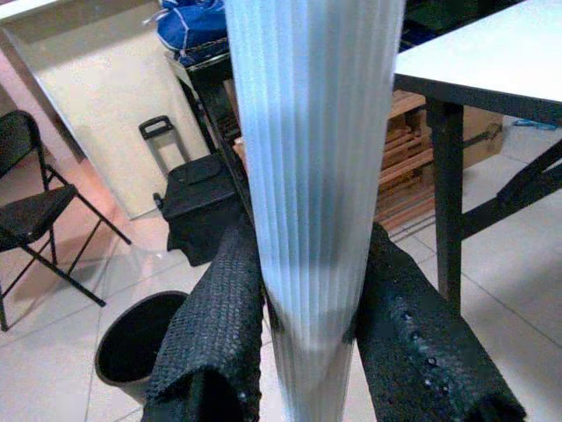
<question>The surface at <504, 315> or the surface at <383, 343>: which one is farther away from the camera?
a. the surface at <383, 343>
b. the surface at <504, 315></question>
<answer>b. the surface at <504, 315></answer>
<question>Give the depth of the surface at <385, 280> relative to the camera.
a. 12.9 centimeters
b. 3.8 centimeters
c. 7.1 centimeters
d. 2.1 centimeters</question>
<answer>c. 7.1 centimeters</answer>
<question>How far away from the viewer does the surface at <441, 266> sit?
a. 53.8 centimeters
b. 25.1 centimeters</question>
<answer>a. 53.8 centimeters</answer>
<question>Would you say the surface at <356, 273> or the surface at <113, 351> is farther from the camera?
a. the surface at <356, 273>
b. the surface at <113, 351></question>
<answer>b. the surface at <113, 351></answer>
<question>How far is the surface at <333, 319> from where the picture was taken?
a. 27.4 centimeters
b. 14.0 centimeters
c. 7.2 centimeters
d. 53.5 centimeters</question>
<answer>c. 7.2 centimeters</answer>
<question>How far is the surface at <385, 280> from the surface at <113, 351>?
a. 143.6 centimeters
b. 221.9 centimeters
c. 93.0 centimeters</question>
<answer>c. 93.0 centimeters</answer>
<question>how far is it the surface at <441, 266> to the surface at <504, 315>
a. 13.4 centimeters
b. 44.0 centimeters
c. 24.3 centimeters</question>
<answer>b. 44.0 centimeters</answer>
